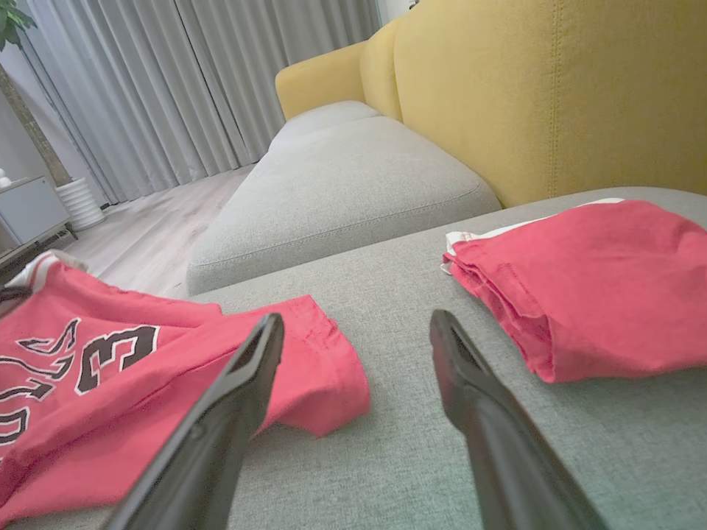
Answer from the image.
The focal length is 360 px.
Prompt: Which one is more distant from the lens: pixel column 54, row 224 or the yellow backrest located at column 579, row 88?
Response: Pixel column 54, row 224.

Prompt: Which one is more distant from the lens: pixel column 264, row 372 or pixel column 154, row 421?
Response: Pixel column 154, row 421.

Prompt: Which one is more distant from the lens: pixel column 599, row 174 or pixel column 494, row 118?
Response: Pixel column 494, row 118.

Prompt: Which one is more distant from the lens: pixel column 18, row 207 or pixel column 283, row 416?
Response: Pixel column 18, row 207.

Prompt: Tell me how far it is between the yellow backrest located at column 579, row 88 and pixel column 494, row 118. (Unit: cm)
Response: 16.1 centimeters.

